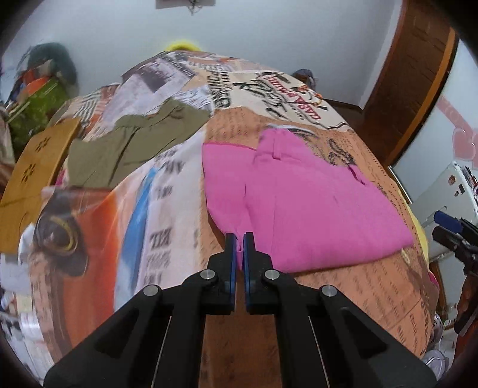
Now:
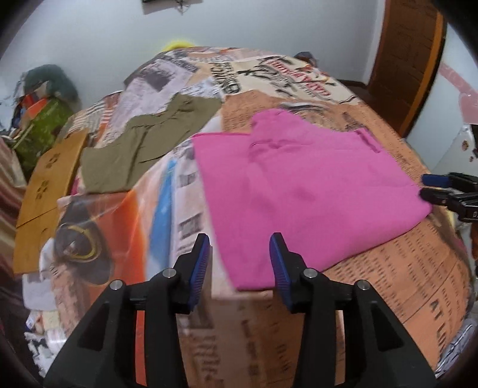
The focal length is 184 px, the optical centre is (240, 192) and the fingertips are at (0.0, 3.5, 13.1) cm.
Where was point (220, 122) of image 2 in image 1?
[204, 136]
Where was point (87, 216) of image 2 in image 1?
[68, 209]
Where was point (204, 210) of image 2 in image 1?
[175, 225]
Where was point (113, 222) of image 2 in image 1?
[92, 219]
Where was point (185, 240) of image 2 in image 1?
[155, 250]
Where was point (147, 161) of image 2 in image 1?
[131, 163]
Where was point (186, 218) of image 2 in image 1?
[158, 229]
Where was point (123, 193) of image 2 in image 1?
[105, 192]
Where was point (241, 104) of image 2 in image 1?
[228, 120]
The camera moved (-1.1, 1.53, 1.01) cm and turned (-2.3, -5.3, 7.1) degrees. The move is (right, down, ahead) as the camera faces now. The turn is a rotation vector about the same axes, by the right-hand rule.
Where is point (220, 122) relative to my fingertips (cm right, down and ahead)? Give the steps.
Same point in image 1: (204, 136)
Lens distortion: too large to triangulate
Estimated depth ≈ 24.1 cm
Right of the camera ≈ -2.7 cm
Down from the camera ≈ -9.7 cm
Offset = (right, down, depth) - fingertips = (-2.7, -9.7, 24.1) - (0.0, 3.5, 13.1) = (-2.7, -13.2, 11.0) cm
Between the fingers? no
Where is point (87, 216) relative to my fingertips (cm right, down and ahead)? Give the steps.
Same point in image 1: (68, 209)
Lens distortion: too large to triangulate
Estimated depth ≈ 21.4 cm
Right of the camera ≈ -24.2 cm
Down from the camera ≈ 3.8 cm
Offset = (right, down, depth) - fingertips = (-24.2, 3.8, 21.4) - (0.0, 3.5, 13.1) = (-24.2, 0.3, 8.3) cm
Between the fingers? no
